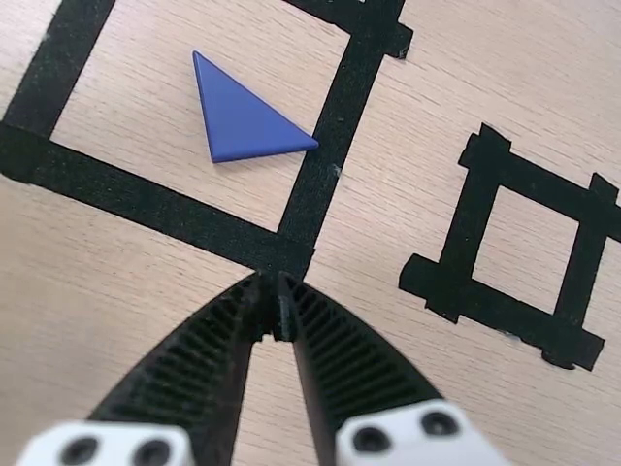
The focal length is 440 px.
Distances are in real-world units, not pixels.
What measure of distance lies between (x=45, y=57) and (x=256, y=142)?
92 millimetres

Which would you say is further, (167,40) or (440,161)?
(440,161)

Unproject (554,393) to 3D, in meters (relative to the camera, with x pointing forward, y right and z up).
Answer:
(0.218, 0.123, -0.082)

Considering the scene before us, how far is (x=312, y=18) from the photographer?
0.687 ft

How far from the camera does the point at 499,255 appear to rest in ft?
0.719

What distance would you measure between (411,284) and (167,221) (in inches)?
4.50

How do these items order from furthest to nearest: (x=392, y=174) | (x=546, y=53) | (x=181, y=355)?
1. (x=546, y=53)
2. (x=392, y=174)
3. (x=181, y=355)

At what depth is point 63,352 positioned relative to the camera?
17.3 centimetres

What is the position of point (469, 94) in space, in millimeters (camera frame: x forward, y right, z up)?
(224, 83, 67)

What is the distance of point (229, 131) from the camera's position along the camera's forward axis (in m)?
0.187

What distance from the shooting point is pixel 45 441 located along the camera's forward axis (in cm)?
7.3

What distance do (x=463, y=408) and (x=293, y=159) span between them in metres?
0.140

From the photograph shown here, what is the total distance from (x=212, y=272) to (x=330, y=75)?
0.107 meters

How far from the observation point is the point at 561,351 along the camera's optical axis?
0.726 feet

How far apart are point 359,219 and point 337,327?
10.1 cm

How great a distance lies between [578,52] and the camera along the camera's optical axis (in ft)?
0.792

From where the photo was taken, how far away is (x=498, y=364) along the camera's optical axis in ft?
0.700

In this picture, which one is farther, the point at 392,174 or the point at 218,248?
the point at 392,174

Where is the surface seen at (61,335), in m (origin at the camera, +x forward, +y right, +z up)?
(0.174, -0.095, -0.042)

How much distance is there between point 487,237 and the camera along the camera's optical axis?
8.61 inches

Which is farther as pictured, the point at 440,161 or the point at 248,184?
the point at 440,161

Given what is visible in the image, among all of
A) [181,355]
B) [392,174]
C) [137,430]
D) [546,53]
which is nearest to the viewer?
[137,430]

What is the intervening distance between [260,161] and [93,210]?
72 millimetres
